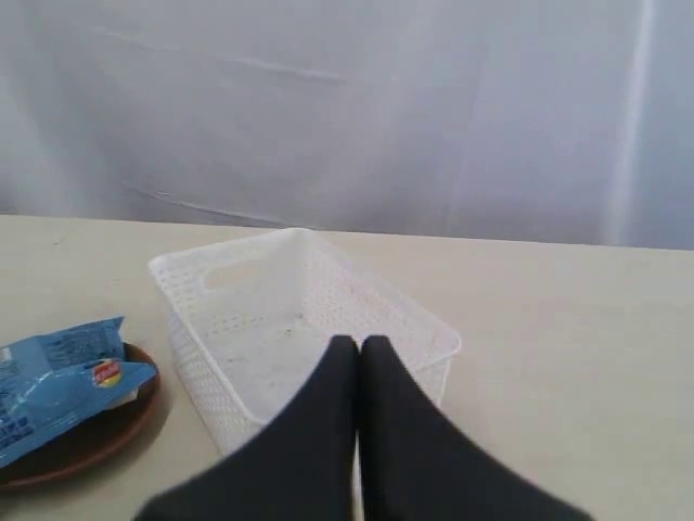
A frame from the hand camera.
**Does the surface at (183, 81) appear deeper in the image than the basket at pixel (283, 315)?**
yes

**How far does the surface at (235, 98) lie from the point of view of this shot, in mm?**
The surface at (235, 98) sits about 880 millimeters away.

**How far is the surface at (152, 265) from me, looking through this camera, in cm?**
42.6 centimeters from the camera.

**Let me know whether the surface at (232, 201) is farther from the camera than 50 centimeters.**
yes

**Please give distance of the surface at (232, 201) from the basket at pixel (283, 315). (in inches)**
Roughly 19.9 inches.

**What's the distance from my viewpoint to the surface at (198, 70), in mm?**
855 millimeters.

